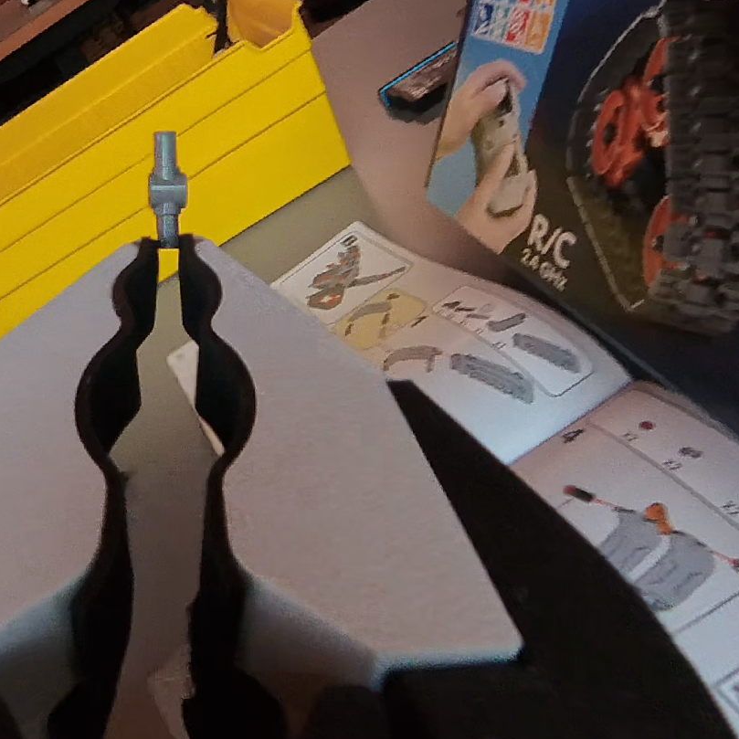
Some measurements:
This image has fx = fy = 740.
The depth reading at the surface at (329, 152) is 0.44 meters.
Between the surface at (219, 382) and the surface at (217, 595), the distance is 0.03 meters.
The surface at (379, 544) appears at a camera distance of 0.08 meters.
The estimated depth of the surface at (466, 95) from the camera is 0.29 meters.
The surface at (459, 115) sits 0.30 meters from the camera.
